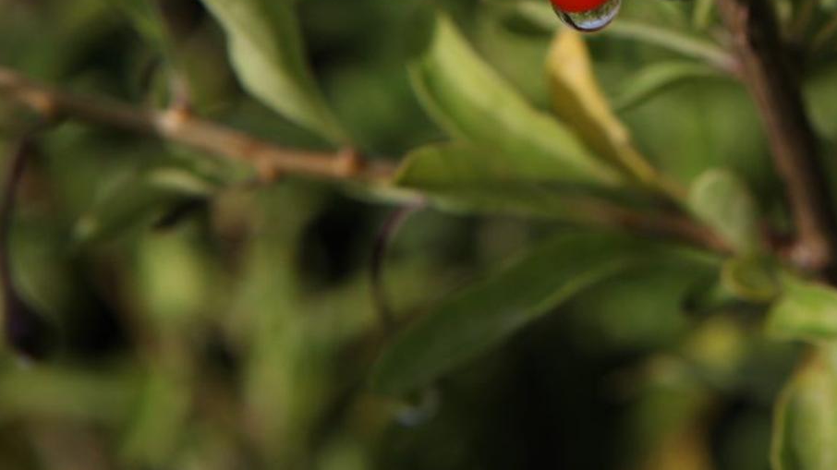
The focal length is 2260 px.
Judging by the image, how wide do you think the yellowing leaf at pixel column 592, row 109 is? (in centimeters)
roughly 0.4 cm
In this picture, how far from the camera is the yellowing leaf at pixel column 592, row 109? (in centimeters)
roughly 20.7 cm
